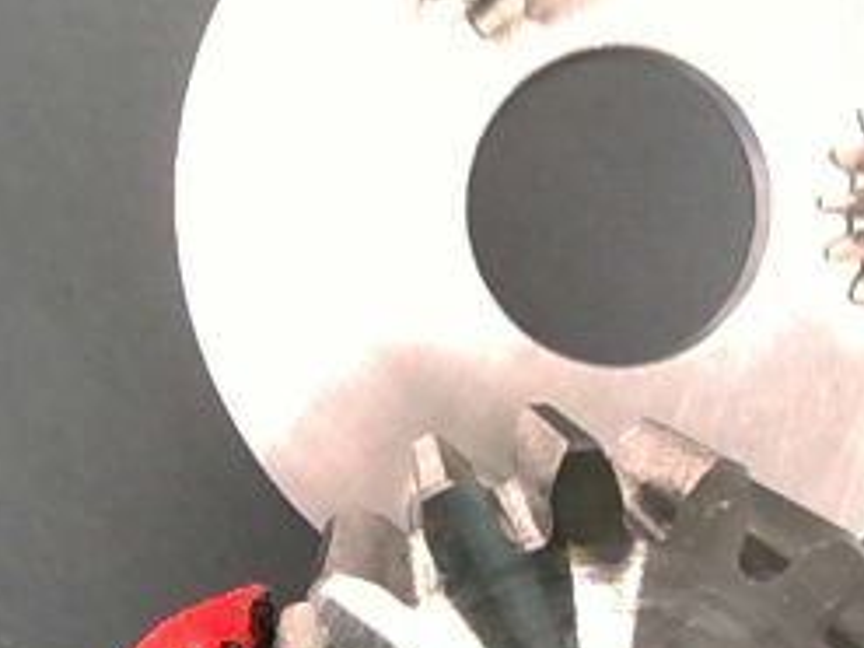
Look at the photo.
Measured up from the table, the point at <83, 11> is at 0mm.
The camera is 218mm above the table.
